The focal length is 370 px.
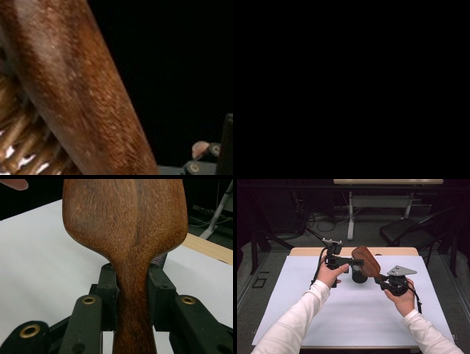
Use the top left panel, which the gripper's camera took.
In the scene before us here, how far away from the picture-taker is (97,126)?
9.4 cm

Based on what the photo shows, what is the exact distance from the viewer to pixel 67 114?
88 mm

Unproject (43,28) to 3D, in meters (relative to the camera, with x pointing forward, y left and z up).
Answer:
(0.086, 0.017, 0.014)

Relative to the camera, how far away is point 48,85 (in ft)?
0.279

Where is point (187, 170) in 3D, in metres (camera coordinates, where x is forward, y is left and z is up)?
(0.205, -0.037, -0.045)

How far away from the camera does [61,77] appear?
0.086 meters

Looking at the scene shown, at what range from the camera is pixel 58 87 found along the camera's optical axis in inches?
3.39

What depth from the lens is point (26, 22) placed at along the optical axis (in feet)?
0.278

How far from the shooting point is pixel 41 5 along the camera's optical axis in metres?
0.087

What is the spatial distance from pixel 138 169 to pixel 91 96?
0.029 metres

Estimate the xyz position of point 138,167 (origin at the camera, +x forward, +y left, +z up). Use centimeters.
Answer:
(10.7, -0.6, -2.3)

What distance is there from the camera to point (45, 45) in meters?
0.085

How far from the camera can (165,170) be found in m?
0.201
